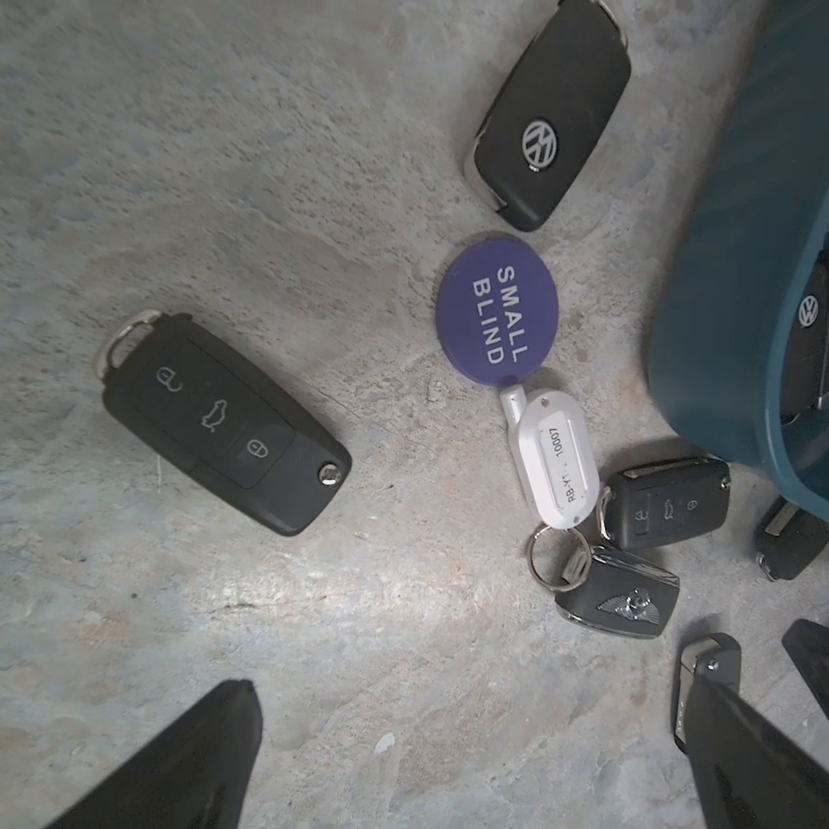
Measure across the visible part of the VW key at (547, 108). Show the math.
True size ≈ 3.4 cm
Edge pixels: (504, 83), (599, 139)
Size in pixels = sqrt((599 - 504)^2 + (139 - 83)^2) = 110 px
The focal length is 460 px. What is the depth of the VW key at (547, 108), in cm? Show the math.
Distance = focal length * true size / size in pixels = 460 * 3.4 / 110 = 14.2 cm
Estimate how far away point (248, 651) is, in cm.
15.6
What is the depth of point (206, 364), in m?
0.121
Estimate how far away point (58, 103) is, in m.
0.111
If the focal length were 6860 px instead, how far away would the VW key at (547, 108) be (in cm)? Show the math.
Distance = focal length * true size / size in pixels = 6860 * 3.4 / 110 = 212.0 cm
